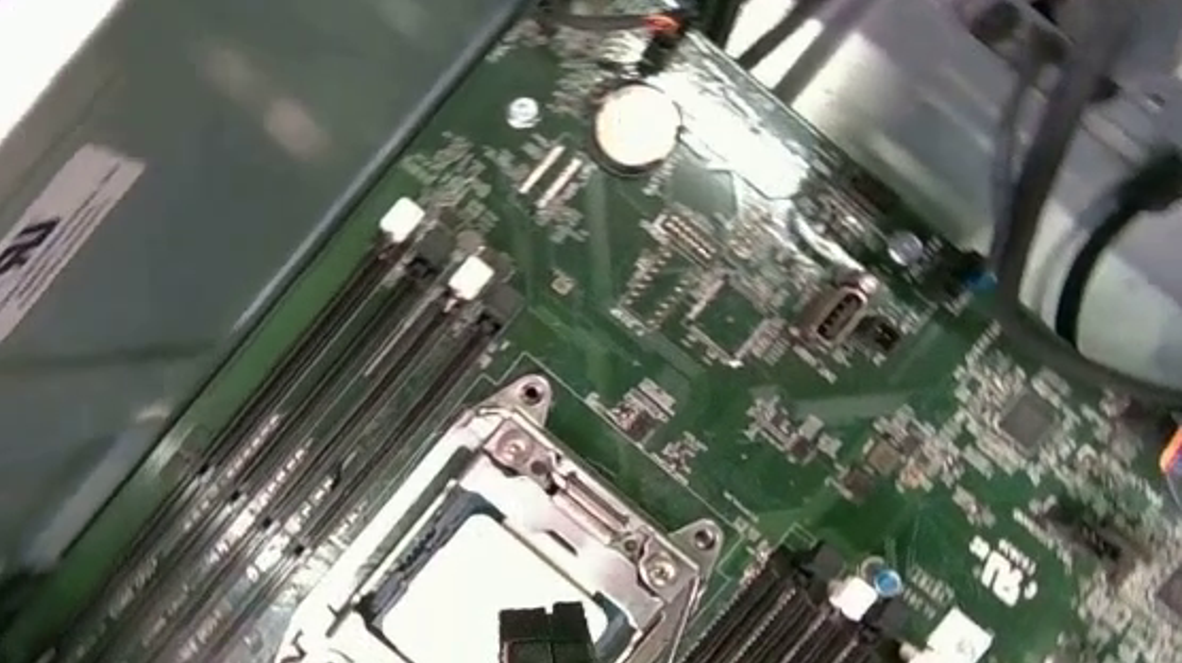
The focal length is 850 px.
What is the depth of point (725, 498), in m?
0.21
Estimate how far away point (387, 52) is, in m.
0.15
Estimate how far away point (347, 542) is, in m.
0.21
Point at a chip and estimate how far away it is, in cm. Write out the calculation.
Position in the image: (1027, 423)
Endpoints: (1011, 439), (1048, 401)
Apparent size = √((1048 - 1011)² + (439 - 401)²) = 53 px
Actual size ≈ 1.3 cm
Distance = focal length · actual size / apparent size = 850 · 1.3 / 53 = 20.8 cm
